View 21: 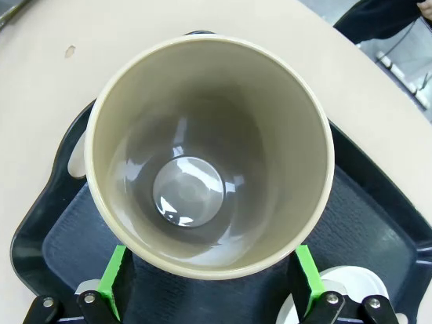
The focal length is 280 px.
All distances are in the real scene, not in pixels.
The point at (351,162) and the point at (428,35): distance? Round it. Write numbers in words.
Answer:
two hundred twenty-nine centimetres
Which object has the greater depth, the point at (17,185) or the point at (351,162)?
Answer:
the point at (351,162)
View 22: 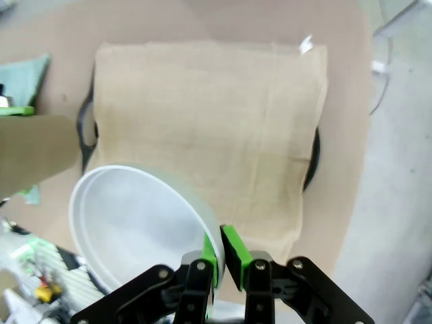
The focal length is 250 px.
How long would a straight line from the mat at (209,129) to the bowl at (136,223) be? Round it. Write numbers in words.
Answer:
twenty-four centimetres
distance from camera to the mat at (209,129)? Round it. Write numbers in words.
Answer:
thirty-nine centimetres
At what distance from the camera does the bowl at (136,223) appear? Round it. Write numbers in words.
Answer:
eighteen centimetres
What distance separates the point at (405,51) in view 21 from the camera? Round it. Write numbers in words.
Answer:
one hundred fifty-three centimetres
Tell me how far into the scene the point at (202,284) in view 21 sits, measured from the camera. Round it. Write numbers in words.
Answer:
twenty-four centimetres
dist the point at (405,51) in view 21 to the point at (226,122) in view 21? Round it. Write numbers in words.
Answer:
two hundred three centimetres
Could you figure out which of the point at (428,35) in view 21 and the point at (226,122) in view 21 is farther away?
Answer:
the point at (428,35) in view 21
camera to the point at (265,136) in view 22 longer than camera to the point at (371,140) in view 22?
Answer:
nope
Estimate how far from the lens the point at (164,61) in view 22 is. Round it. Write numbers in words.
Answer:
thirty-eight centimetres
